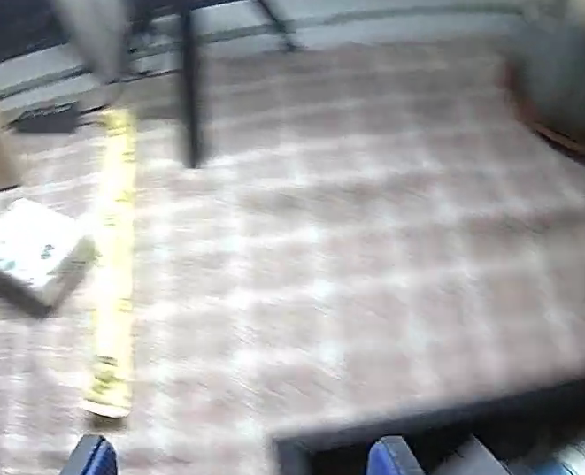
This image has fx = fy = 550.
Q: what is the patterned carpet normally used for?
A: it's normally used to cover a floor and make it softer to walk on.
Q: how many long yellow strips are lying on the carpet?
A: there is one long yellow strip on the carpet.
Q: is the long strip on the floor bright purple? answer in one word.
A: no
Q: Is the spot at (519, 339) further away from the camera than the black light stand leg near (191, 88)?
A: no
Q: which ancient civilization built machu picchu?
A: machu picchu was built by the inca.
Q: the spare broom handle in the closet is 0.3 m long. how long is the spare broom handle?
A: 0.3 m
